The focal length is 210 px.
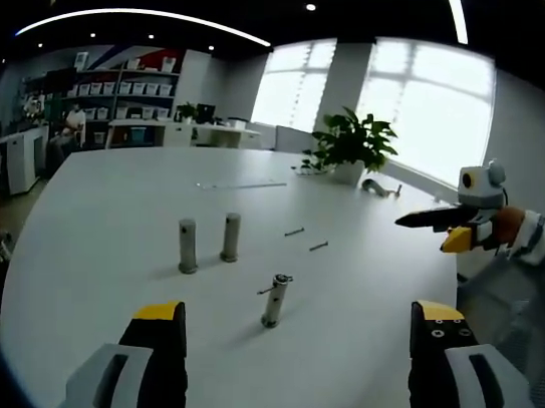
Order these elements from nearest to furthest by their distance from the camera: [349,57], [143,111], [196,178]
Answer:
[196,178] < [349,57] < [143,111]

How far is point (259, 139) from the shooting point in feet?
11.162

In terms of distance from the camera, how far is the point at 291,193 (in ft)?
2.010

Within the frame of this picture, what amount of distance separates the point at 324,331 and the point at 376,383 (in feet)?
0.274

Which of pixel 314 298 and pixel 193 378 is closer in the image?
pixel 193 378

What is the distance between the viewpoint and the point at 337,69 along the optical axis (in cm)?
258.1

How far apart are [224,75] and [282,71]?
2.146 meters

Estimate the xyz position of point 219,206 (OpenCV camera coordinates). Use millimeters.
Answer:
(-111, 4, 436)

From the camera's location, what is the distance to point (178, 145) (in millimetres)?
2611

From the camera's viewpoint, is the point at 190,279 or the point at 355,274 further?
the point at 355,274

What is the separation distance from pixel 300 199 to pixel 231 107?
16.013ft

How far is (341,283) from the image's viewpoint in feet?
0.904

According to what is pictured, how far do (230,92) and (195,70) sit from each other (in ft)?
3.686

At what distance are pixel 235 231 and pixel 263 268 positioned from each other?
65mm

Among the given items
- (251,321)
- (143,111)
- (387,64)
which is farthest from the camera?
(143,111)

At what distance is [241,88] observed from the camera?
4437mm

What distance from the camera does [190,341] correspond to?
15.3 centimetres

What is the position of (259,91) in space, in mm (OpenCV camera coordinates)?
(-320, -2358, 4021)

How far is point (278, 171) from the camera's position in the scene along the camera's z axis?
846 millimetres

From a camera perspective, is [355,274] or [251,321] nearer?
[251,321]

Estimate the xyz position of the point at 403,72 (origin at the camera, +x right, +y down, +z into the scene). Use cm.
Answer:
(160.7, -171.6, 193.4)

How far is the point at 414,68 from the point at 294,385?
10.028 feet

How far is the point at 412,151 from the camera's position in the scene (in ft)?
6.790
